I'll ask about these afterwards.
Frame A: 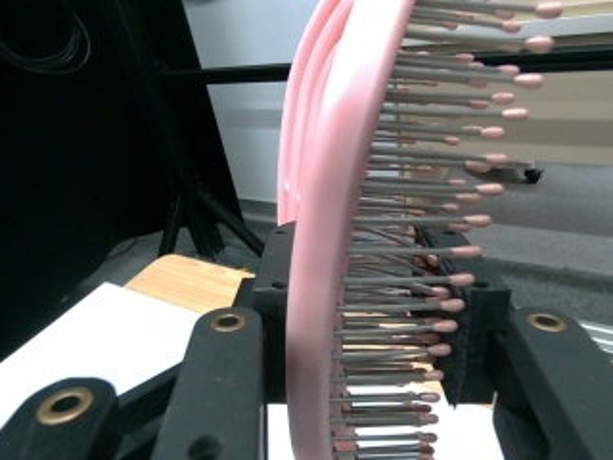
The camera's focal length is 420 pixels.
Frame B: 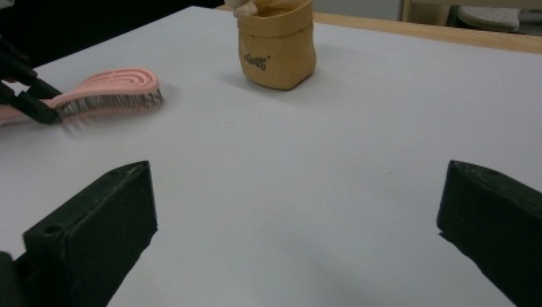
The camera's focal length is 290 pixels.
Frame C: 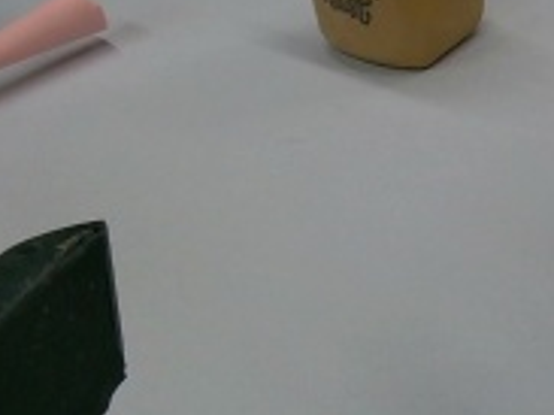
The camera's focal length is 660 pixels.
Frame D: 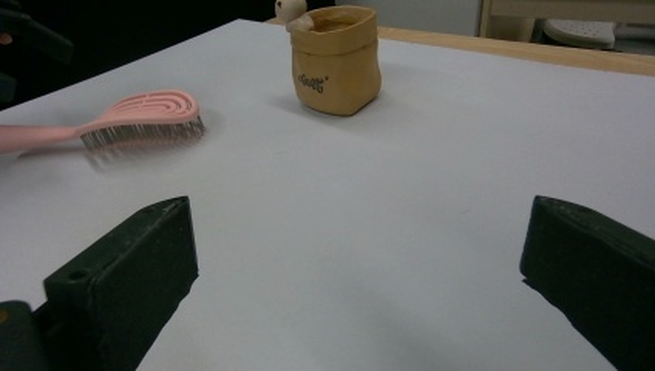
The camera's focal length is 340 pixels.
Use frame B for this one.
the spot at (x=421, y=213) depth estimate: 6.9 in
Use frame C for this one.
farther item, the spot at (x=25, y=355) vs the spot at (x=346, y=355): The spot at (x=346, y=355)
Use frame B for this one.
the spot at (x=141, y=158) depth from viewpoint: 10.3 in
